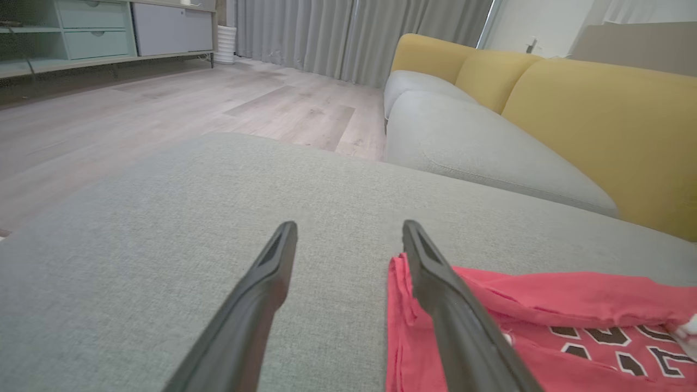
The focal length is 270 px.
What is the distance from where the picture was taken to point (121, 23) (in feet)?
5.054

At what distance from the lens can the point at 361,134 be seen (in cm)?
177.3

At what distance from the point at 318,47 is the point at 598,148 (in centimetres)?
339.3

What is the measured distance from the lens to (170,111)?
4.759ft

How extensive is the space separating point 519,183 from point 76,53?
7.113 ft

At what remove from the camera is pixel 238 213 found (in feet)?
0.895

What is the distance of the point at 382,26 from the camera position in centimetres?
318.7

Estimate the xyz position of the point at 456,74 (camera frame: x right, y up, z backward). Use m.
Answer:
(1.037, 1.281, -2.519)

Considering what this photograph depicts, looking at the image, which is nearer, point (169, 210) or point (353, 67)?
point (169, 210)

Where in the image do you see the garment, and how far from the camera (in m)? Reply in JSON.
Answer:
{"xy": [545, 326], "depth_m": 0.216}

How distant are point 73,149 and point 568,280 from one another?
1.480 metres

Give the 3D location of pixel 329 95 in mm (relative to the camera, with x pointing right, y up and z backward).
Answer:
(-180, 1086, -2564)

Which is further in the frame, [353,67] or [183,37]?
[353,67]

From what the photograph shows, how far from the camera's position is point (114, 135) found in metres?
1.121

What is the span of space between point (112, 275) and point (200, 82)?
2.355m

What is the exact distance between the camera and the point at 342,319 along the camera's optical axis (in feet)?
0.650

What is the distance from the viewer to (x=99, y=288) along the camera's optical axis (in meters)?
0.185

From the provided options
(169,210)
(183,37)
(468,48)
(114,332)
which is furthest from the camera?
(468,48)
